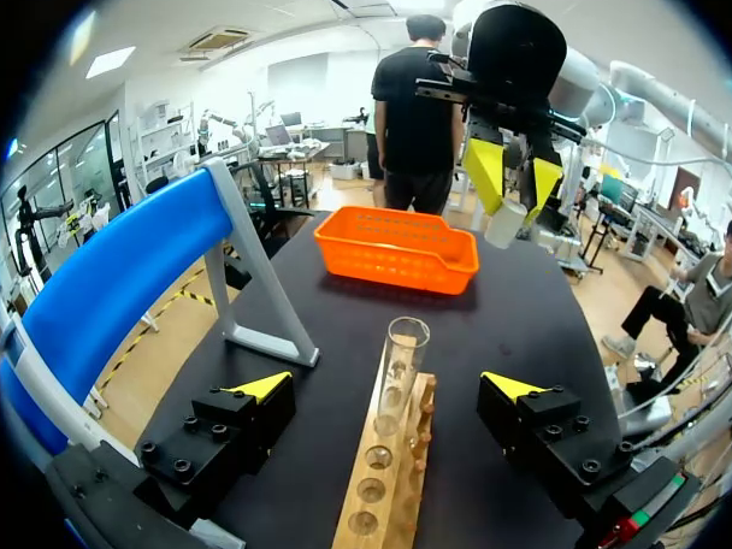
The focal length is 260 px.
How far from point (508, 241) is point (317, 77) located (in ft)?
19.708

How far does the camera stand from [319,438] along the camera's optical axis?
0.815ft

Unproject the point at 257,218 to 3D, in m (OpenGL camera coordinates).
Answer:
(-0.615, 0.316, -1.325)

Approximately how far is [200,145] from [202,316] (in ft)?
12.805

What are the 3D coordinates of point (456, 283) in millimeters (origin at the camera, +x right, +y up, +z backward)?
(158, -15, -425)

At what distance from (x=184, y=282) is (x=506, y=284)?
7.212ft

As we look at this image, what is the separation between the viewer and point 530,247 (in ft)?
1.971

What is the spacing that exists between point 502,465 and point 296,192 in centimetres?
289.0

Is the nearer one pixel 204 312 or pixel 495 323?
pixel 495 323

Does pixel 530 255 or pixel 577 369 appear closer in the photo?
pixel 577 369

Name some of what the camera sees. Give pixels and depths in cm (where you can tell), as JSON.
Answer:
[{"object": "rack", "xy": [385, 493], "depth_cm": 13.9}, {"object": "stopper", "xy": [505, 224], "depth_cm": 12.1}, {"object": "tube", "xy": [405, 350]}]

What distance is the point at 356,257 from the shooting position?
1.472ft

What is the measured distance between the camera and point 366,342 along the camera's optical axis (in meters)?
0.366

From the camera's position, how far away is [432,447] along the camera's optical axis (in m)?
0.236

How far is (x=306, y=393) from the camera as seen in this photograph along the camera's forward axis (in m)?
0.299

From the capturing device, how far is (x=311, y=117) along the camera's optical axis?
479.3 cm

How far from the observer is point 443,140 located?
0.892m

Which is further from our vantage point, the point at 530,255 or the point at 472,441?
the point at 530,255
